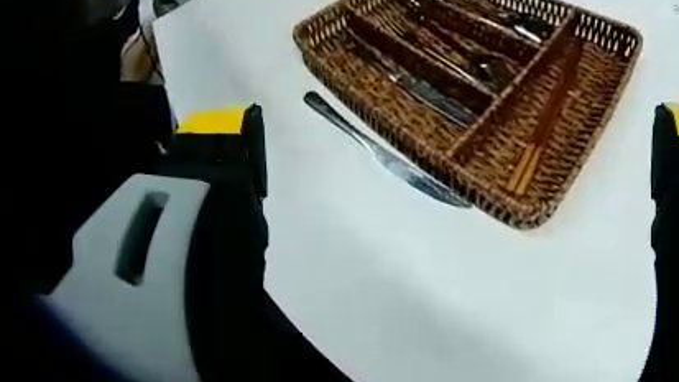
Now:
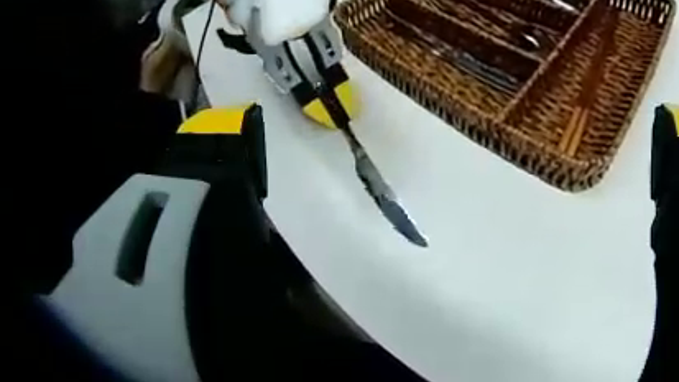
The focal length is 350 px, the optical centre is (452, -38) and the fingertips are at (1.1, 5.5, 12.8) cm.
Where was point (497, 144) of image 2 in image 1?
[446, 178]
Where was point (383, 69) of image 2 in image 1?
[340, 93]
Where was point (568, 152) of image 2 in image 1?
[517, 189]
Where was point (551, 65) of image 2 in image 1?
[505, 100]
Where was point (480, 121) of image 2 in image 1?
[429, 155]
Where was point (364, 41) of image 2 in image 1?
[320, 64]
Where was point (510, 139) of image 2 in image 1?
[457, 176]
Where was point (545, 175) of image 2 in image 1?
[492, 211]
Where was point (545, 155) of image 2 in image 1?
[490, 195]
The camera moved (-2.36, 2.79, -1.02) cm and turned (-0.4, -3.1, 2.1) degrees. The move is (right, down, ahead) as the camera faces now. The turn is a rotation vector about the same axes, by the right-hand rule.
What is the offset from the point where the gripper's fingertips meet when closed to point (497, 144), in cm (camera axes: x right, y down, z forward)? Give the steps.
Same point in image 1: (446, 178)
Lens distortion: too large to triangulate
Depth by eye ≈ 27.6 cm
Right of the camera ≈ 4.0 cm
Down from the camera ≈ 16.0 cm
Offset = (right, down, depth) − fingertips = (4.0, 16.0, 27.6) − (1.1, 5.5, 12.8) = (2.9, 10.5, 14.8) cm
Would the fingertips close on that exact spot? no
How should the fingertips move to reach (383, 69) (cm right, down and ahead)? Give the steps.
Same point in image 1: (340, 93)
Lens distortion: too large to triangulate
Depth by eye ≈ 37.0 cm
Right of the camera ≈ -7.6 cm
Down from the camera ≈ 11.9 cm
Offset = (right, down, depth) − fingertips = (-7.6, 11.9, 37.0) − (1.1, 5.5, 12.8) = (-8.7, 6.4, 24.2) cm
Would the fingertips close on that exact spot? no
